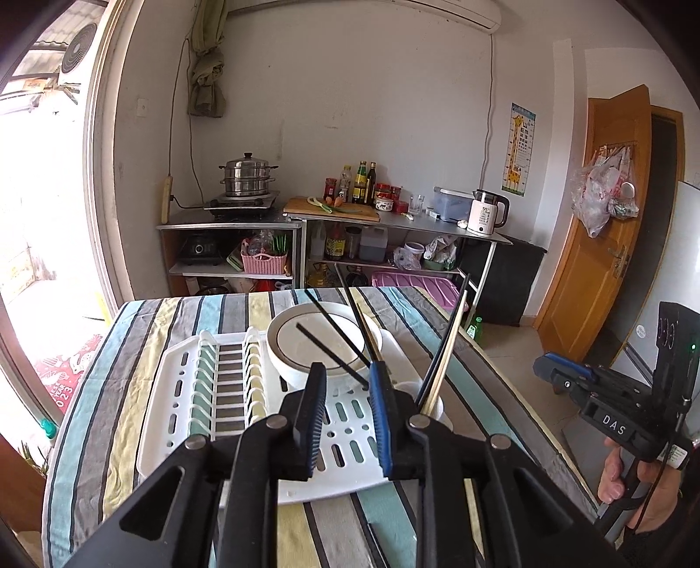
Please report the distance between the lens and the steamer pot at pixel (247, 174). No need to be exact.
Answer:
114 cm
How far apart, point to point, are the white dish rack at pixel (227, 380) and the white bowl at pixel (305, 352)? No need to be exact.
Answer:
13 cm
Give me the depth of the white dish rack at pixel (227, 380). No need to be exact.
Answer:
35 cm
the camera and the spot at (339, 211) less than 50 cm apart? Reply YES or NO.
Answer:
NO
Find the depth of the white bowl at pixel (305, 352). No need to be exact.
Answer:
34 cm
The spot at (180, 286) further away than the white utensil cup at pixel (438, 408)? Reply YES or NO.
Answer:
YES
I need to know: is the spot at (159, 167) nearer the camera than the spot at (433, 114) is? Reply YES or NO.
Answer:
YES
